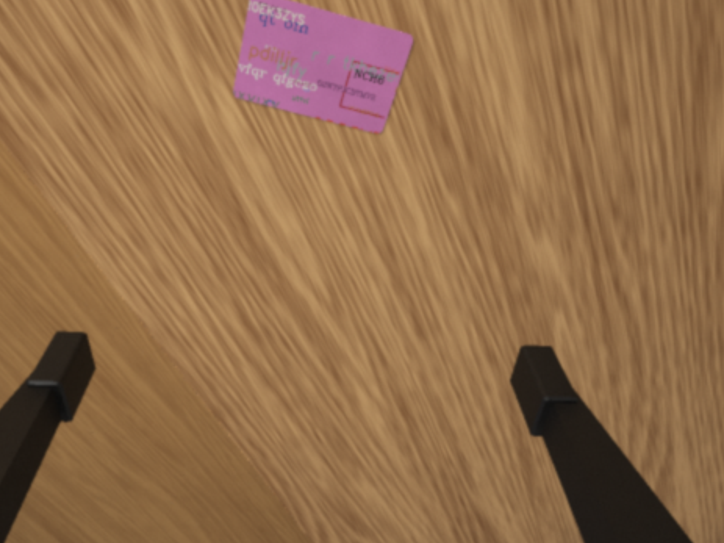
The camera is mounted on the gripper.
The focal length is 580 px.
Robot, how far are your fingertips from the card, in cm?
22.4

